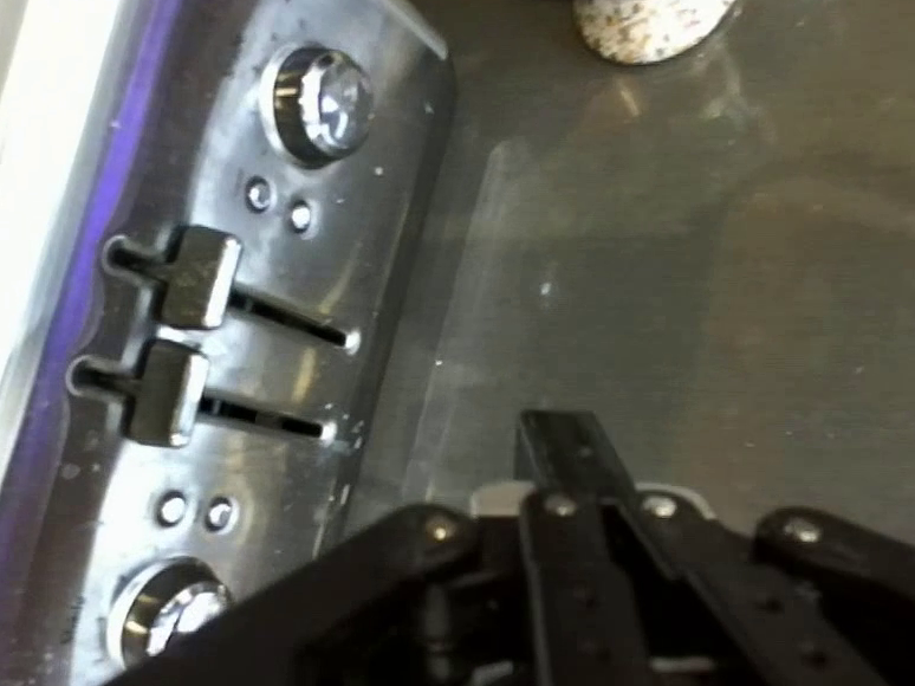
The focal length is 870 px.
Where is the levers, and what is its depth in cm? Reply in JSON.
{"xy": [168, 393], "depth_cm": 23.9}
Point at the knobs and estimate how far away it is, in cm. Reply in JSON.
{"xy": [323, 103], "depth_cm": 27.6}
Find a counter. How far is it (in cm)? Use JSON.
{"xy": [831, 335], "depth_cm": 28.3}
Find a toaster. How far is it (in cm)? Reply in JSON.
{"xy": [39, 370], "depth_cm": 22.4}
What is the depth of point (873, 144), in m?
0.287
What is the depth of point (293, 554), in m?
0.306
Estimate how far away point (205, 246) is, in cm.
24.3
